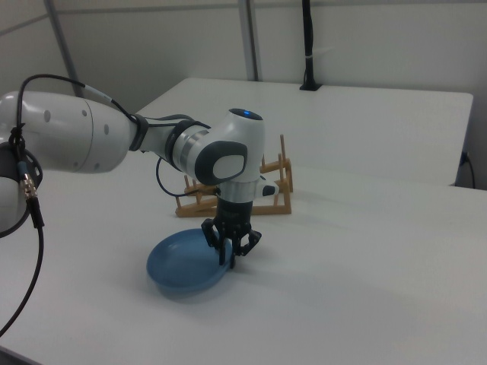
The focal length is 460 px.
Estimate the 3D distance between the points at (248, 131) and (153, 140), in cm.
17.8
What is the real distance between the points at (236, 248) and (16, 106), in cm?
55.0
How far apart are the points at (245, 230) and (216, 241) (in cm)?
8.5
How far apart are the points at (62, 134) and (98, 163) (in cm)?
7.0
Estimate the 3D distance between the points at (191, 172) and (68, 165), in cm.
24.0
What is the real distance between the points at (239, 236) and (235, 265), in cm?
7.7
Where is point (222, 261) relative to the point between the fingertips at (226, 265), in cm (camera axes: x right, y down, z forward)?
-0.9, -0.9, 0.0
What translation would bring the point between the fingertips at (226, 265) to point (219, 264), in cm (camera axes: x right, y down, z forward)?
-1.5, -0.3, -0.9
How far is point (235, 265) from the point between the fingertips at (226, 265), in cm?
2.7
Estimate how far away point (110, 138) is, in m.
0.655
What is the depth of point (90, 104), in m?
0.652
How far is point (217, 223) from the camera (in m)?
0.991
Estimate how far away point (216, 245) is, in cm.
101.9
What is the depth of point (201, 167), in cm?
81.4
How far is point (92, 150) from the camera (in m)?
0.640
